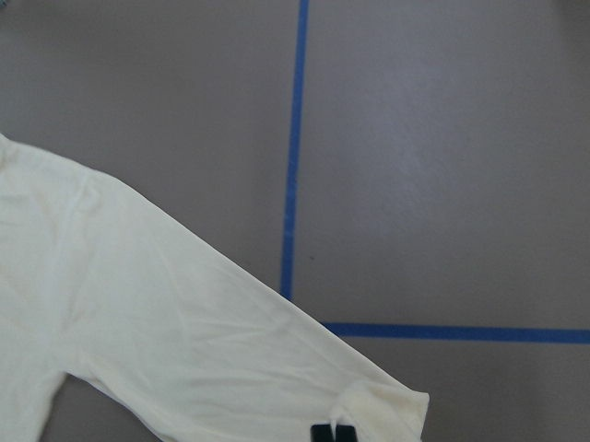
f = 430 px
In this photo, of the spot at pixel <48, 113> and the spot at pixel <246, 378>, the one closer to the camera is the spot at pixel <246, 378>.
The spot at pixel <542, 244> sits 33.3 centimetres from the camera.
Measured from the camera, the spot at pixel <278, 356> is 33.2 centimetres away.
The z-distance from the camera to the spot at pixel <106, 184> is 41.4 centimetres.
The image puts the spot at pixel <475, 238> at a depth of 34.2 centimetres.
